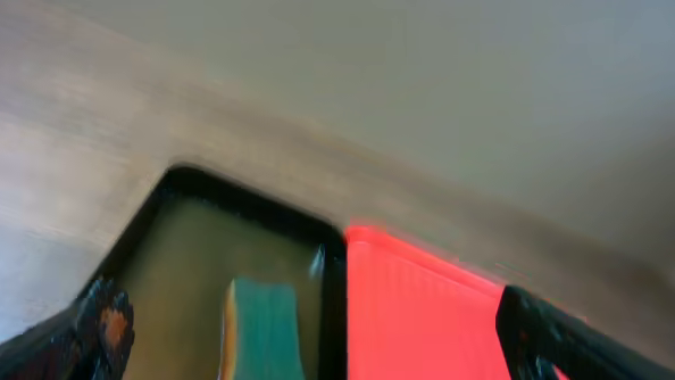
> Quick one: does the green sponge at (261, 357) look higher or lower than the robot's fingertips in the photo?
Lower.
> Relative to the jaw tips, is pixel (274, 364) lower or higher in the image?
Lower.
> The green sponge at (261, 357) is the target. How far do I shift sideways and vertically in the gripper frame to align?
3.6 cm to the left, then 15.1 cm down.
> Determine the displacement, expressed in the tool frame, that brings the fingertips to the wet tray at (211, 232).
9.8 cm to the left, then 13.0 cm down, then 22.0 cm forward.
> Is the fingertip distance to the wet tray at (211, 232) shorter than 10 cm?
No.
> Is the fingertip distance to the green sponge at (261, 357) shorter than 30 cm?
Yes.
